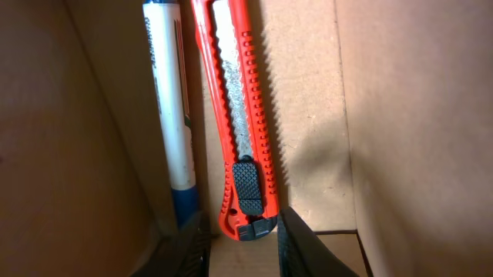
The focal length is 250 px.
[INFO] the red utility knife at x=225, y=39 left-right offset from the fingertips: left: 9 millimeters
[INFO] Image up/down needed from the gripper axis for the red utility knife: up
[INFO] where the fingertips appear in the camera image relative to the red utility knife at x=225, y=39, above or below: below
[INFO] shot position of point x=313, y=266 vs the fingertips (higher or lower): lower
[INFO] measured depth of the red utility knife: 113 millimeters
